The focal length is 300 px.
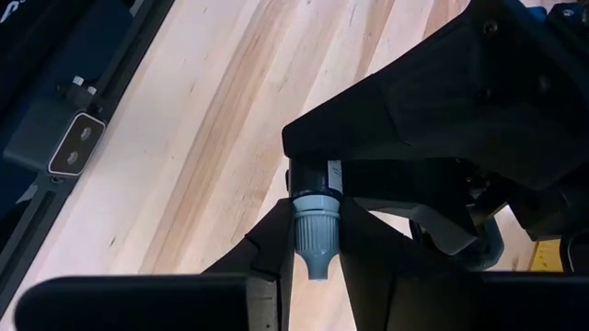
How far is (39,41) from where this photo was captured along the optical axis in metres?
0.222

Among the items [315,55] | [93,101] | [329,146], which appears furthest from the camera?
[315,55]

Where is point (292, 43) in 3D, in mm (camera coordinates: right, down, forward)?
(-1, -115, 283)

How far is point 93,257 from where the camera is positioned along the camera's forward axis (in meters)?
0.227

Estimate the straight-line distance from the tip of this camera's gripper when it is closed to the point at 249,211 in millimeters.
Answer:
163

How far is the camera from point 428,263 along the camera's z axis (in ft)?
0.200

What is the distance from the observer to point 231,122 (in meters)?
0.262

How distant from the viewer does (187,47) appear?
10.05 inches

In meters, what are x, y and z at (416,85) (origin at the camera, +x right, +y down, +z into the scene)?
(0.037, -0.024, 0.090)

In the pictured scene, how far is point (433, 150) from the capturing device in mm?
86

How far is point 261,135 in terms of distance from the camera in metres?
0.270

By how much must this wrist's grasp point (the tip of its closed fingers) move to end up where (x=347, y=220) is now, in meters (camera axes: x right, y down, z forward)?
(0.005, -0.003, -0.022)

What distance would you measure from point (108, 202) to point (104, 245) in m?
0.033

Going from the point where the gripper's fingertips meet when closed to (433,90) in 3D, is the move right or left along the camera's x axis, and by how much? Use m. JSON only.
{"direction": "right", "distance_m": 0.031}

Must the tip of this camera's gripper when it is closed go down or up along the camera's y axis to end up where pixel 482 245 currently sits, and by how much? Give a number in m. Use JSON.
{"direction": "down", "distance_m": 0.020}

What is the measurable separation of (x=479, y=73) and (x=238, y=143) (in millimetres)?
204

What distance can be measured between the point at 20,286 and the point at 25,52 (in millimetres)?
170

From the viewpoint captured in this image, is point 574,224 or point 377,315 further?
point 574,224

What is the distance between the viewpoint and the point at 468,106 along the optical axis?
0.273ft

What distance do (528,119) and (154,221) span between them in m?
0.246

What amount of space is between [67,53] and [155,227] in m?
0.150

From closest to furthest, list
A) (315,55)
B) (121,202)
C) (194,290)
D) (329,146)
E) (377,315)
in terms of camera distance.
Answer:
(194,290) → (377,315) → (329,146) → (121,202) → (315,55)

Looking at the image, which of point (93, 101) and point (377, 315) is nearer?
point (377, 315)

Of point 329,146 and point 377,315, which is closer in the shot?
point 377,315

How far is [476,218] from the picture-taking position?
132mm

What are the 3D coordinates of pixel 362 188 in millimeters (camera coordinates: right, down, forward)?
(28, 9, 119)

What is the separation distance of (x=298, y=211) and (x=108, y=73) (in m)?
0.221
